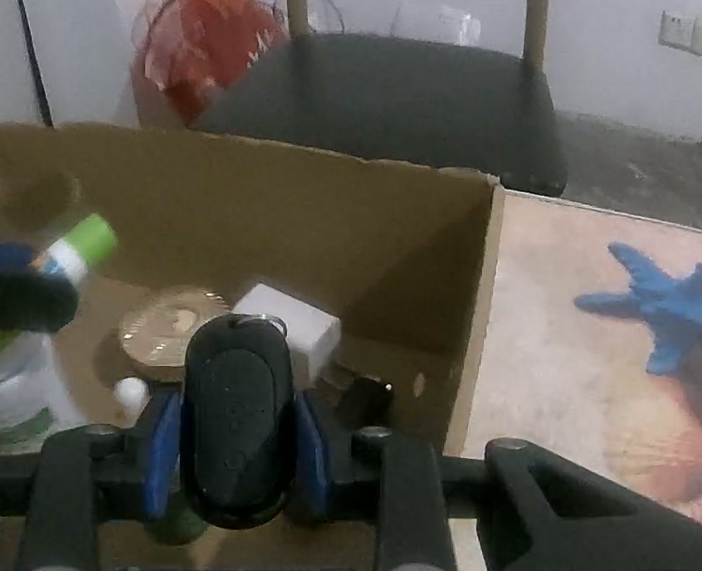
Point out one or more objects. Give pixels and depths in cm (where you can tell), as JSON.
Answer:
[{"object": "white-lidded jar", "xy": [3, 387], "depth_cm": 19.9}, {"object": "black key fob", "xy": [240, 420], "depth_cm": 12.1}, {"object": "glue stick", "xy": [82, 246], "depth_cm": 18.5}, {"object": "white adapter", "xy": [293, 321]}, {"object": "round gold tin", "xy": [173, 329]}, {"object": "box", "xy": [410, 187], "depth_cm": 26.5}]

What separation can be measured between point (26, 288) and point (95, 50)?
119.3cm

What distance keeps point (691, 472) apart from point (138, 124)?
1.258 metres

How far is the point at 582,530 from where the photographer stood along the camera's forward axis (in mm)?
68

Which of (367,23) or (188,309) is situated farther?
(367,23)

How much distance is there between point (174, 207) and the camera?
310 mm

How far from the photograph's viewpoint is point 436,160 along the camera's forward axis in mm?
561

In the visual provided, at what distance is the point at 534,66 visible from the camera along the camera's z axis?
75.0cm

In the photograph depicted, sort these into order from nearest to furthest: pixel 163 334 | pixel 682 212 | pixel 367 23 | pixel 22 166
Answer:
pixel 163 334 < pixel 22 166 < pixel 682 212 < pixel 367 23

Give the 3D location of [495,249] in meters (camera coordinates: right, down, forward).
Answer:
(0.054, -0.013, 0.223)

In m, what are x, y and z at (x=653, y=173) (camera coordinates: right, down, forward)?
(0.711, -0.246, 1.281)

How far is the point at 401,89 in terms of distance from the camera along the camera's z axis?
68.4 centimetres

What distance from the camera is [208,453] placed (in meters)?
0.118

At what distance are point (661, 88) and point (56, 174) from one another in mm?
1460

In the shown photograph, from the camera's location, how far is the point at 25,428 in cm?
21.2

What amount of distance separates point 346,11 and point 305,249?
1402 millimetres

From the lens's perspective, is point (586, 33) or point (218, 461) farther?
point (586, 33)

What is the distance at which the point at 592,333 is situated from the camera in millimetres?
338
